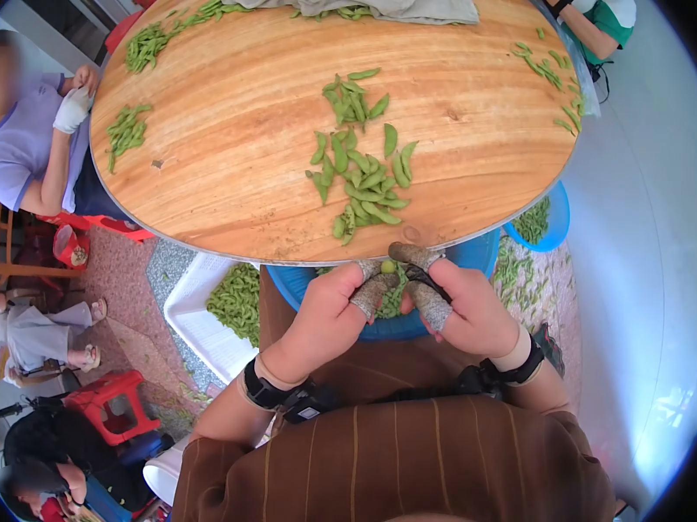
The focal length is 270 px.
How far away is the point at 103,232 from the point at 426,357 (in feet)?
5.61

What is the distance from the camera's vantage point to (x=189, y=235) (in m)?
0.30

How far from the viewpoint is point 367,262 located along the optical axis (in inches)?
9.91

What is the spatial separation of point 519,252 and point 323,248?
1.12 m

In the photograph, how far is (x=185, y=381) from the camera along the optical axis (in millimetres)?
1054

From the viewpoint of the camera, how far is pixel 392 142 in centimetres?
29.1

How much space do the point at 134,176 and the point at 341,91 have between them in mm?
335

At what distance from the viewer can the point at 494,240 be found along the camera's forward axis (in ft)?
1.40

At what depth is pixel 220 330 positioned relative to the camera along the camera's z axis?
0.92 meters

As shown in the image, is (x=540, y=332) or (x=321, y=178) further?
(x=540, y=332)

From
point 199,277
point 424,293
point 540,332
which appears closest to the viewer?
point 424,293

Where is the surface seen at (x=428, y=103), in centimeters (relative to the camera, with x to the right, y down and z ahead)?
(11.0, -20.7, 30.1)

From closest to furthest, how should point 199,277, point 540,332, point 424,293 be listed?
point 424,293 < point 199,277 < point 540,332

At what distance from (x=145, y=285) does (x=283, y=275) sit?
112.1cm

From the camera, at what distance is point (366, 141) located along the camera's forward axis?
299 mm

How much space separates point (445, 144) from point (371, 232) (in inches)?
5.87

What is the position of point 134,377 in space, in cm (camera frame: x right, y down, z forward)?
(-117.8, 67.5, 103.6)

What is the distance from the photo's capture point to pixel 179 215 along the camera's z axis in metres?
0.30

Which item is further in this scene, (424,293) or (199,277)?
(199,277)

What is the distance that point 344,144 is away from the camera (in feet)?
0.97

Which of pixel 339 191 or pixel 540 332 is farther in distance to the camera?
pixel 540 332

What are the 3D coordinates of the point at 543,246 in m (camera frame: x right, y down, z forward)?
(0.951, -0.060, 1.054)

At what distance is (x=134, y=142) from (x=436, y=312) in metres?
0.49
